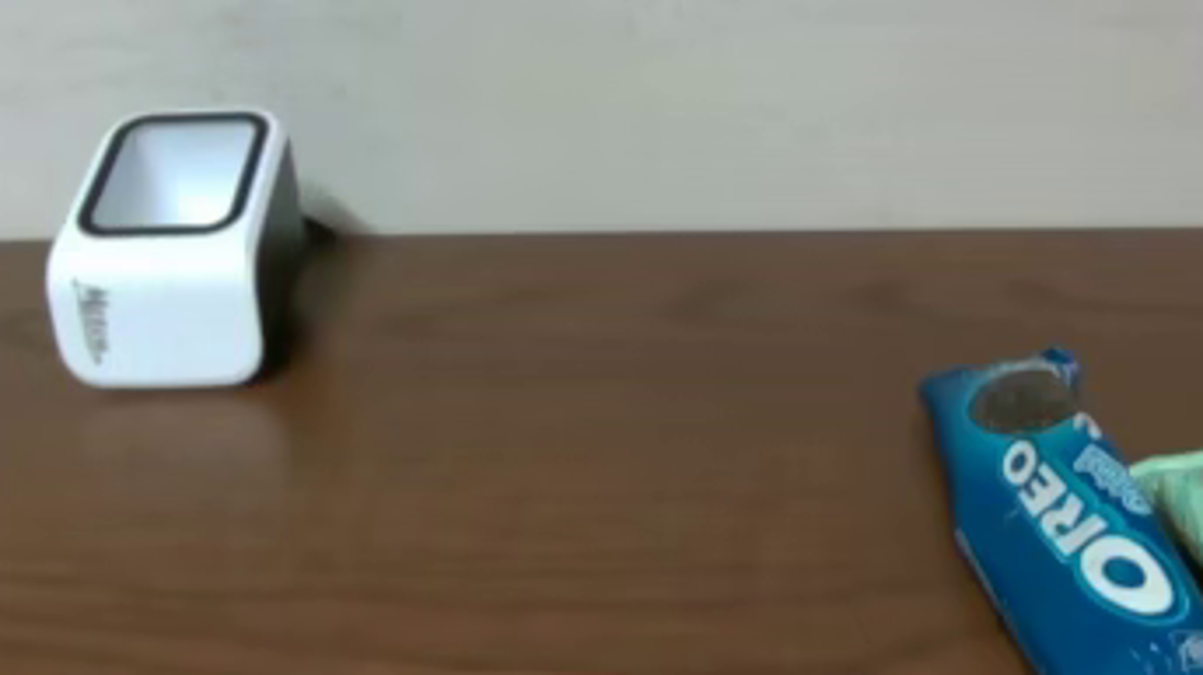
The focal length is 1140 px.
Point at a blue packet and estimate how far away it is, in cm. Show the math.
Position in the image: (1071, 557)
Endpoints: (997, 607), (1156, 518)
Size in pixels = sqrt((1156 - 997)^2 + (607 - 518)^2) = 182 px
Real size: about 5.3 cm
Depth = focal length * real size / size in pixels = 1140 * 5.3 / 182 = 33.2 cm
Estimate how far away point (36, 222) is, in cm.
63.8
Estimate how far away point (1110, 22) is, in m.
0.551
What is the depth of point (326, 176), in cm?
61.4
